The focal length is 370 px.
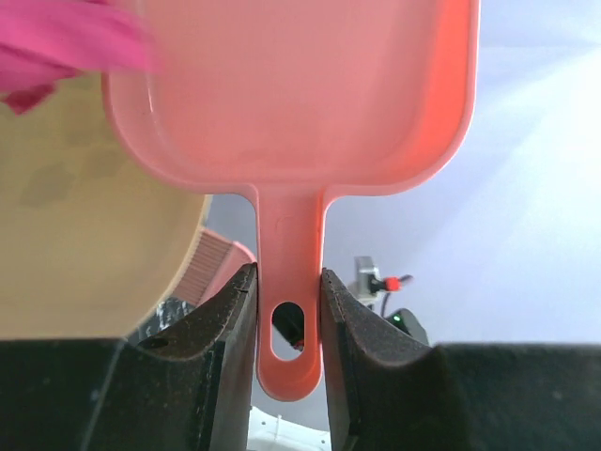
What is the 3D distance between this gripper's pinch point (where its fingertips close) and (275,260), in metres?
0.01

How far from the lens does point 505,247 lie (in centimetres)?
83.3

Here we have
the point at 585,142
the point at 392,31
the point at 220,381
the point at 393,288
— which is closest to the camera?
the point at 220,381

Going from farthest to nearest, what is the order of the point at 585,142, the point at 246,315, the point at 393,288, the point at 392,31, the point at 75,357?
1. the point at 585,142
2. the point at 393,288
3. the point at 392,31
4. the point at 246,315
5. the point at 75,357

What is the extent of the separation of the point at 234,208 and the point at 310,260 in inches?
31.97

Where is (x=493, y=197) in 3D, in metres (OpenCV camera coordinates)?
(0.450, -0.069, 0.822)

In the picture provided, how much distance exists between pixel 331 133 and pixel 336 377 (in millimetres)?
104

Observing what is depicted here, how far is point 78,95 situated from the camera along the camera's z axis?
0.22 m

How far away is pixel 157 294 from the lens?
15.1 cm

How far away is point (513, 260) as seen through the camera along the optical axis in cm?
83.5

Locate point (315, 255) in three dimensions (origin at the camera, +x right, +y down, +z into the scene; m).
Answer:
(0.008, 0.010, 0.140)

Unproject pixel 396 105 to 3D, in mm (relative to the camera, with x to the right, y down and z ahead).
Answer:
(44, -52, 156)

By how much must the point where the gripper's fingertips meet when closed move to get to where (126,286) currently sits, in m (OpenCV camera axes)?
(-0.069, 0.006, 0.006)

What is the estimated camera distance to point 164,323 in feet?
2.25

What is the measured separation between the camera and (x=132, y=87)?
14.6 centimetres

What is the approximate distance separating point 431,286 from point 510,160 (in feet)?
1.09

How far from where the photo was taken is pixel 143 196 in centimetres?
20.1

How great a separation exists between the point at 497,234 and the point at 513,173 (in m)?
0.14

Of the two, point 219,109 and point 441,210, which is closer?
point 219,109

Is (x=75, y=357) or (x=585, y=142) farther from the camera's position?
(x=585, y=142)

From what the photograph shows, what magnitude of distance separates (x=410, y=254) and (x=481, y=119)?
0.34 m

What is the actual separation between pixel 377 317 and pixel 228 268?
411 millimetres

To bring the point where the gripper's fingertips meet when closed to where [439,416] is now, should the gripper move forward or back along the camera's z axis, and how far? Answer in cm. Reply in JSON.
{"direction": "back", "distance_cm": 11.4}

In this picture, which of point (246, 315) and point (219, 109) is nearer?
point (246, 315)

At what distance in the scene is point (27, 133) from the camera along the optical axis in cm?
21.6

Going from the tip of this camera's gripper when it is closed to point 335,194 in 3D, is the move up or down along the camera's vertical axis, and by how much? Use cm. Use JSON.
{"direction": "up", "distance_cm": 3.1}

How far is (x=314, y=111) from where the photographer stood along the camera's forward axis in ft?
0.51
